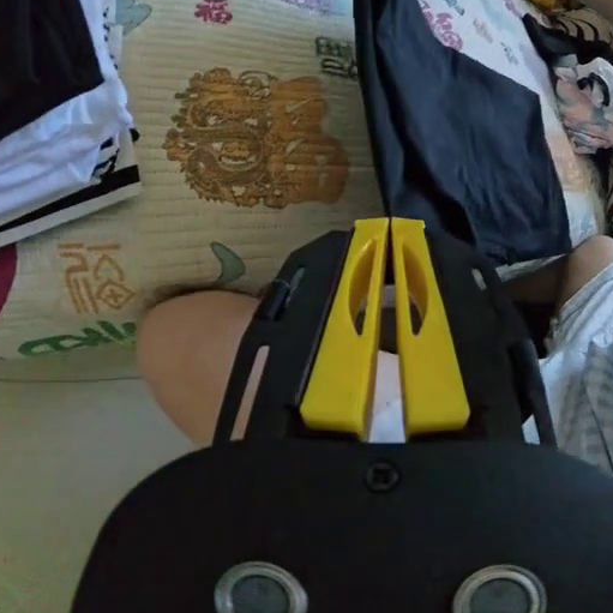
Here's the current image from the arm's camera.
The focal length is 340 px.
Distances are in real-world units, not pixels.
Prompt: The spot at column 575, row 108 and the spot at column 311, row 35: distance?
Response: Straight-line distance, the spot at column 575, row 108 to the spot at column 311, row 35: 33.9 inches.

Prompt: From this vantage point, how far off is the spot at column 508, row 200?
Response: Along the camera's viewing axis, the spot at column 508, row 200 is 19.9 inches out.

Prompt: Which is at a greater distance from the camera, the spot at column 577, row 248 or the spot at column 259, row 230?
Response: Comparing how far the spot at column 577, row 248 and the spot at column 259, row 230 are from the camera, the farther is the spot at column 577, row 248.

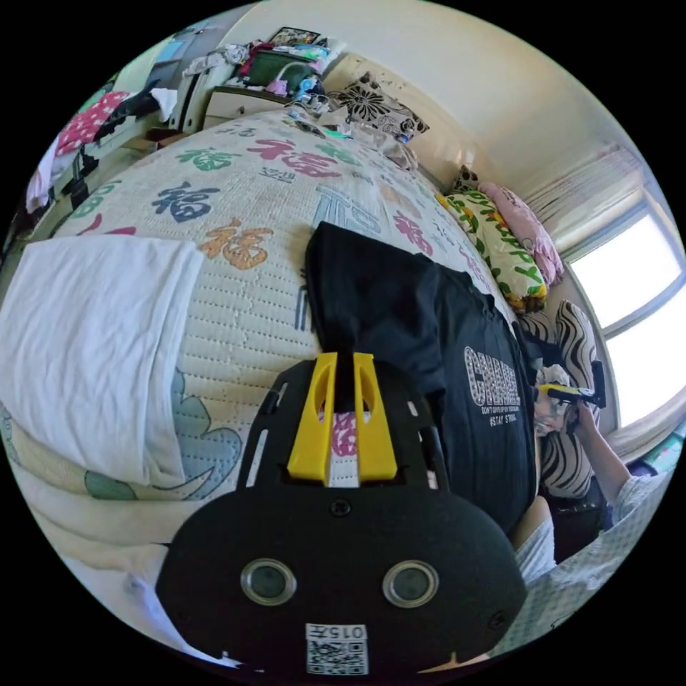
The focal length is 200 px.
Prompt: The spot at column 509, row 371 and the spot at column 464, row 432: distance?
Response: Straight-line distance, the spot at column 509, row 371 to the spot at column 464, row 432: 14.7 inches.

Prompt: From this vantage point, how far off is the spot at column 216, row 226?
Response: Along the camera's viewing axis, the spot at column 216, row 226 is 6.9 inches out.

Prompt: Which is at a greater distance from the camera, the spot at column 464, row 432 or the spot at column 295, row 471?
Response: Comparing how far the spot at column 464, row 432 and the spot at column 295, row 471 are from the camera, the farther is the spot at column 464, row 432.

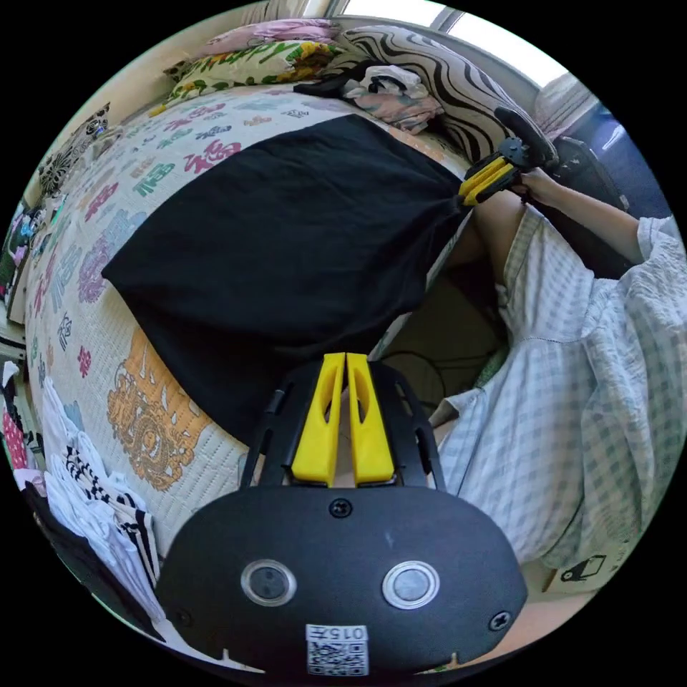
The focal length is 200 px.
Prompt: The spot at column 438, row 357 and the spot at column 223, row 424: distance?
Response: Straight-line distance, the spot at column 438, row 357 to the spot at column 223, row 424: 37.1 inches.

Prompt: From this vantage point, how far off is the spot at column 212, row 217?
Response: Along the camera's viewing axis, the spot at column 212, row 217 is 8.9 inches out.

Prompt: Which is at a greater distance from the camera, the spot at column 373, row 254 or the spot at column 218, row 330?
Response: Comparing how far the spot at column 373, row 254 and the spot at column 218, row 330 are from the camera, the farther is the spot at column 373, row 254.

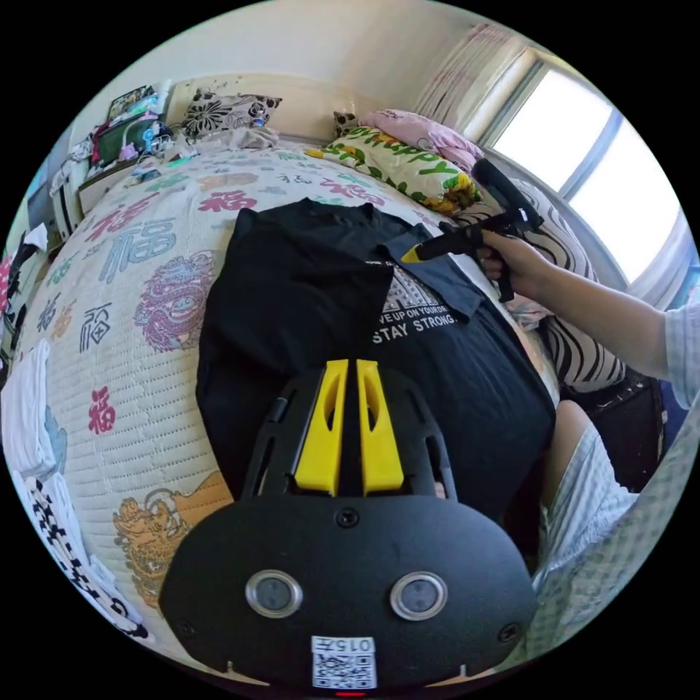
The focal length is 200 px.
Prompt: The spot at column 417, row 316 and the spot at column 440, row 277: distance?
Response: Straight-line distance, the spot at column 417, row 316 to the spot at column 440, row 277: 6.9 inches.

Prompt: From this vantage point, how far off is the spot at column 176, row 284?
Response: Along the camera's viewing axis, the spot at column 176, row 284 is 8.6 inches out.

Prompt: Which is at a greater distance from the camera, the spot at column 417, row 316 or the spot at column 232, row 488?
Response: Comparing how far the spot at column 417, row 316 and the spot at column 232, row 488 are from the camera, the farther is the spot at column 417, row 316.

